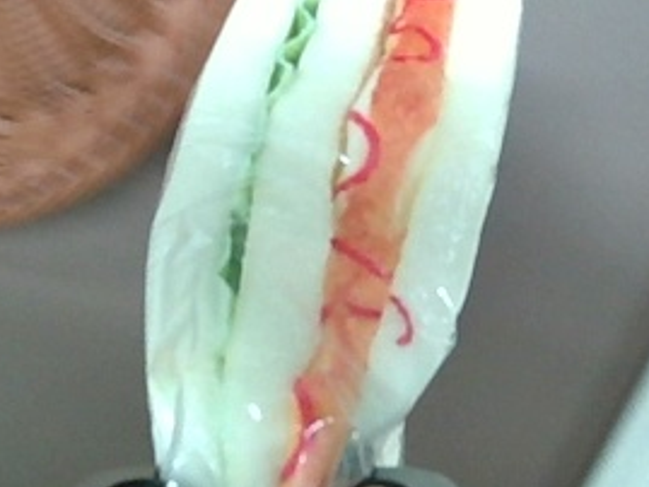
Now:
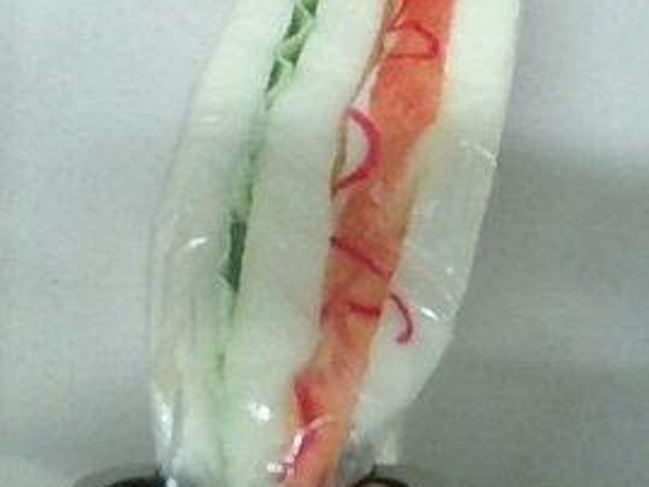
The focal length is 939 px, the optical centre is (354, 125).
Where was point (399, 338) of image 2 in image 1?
moved
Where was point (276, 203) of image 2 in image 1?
moved
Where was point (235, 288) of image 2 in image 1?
moved
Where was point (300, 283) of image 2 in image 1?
moved
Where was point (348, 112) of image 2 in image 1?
moved
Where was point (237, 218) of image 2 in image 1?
moved
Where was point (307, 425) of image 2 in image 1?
moved
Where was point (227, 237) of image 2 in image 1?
moved
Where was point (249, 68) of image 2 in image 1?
moved
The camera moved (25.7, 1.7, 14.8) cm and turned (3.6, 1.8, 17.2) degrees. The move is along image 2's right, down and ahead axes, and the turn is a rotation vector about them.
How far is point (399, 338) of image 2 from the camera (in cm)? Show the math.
In image 1: it moved, so can't triangulate
Depth ≈ 12.6 cm
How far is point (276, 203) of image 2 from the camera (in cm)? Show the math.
In image 1: it moved, so can't triangulate
Depth ≈ 13.1 cm
